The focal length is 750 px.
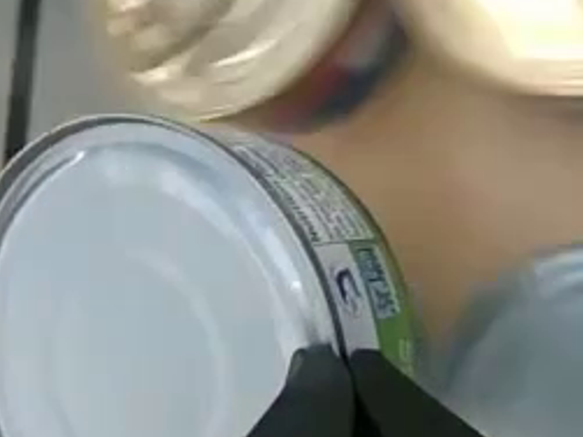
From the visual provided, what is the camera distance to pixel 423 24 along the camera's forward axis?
0.554ft

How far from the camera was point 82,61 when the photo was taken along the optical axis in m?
1.52

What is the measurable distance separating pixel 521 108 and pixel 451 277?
0.155 feet

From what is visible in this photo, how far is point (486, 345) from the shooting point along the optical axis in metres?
0.17

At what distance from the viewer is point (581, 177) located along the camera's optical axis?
0.19m

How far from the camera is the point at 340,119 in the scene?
0.22 metres

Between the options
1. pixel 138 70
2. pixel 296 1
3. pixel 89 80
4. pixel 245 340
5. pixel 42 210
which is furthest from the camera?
pixel 89 80

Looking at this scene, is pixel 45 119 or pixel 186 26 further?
pixel 45 119

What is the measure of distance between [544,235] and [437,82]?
50 mm

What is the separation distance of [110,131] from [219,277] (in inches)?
1.31

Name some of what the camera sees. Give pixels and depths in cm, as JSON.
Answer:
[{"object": "green label", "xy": [386, 301], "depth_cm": 12.5}]

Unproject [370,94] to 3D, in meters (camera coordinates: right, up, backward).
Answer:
(0.022, 0.035, -0.213)

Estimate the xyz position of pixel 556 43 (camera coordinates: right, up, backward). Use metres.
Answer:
(0.053, 0.035, -0.154)

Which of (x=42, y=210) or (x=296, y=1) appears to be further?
(x=296, y=1)

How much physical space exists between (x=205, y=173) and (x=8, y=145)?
1612 mm

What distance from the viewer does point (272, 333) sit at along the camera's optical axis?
11.6cm

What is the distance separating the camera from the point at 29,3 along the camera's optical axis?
160.9 centimetres

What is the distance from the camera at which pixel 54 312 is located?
13.7 cm
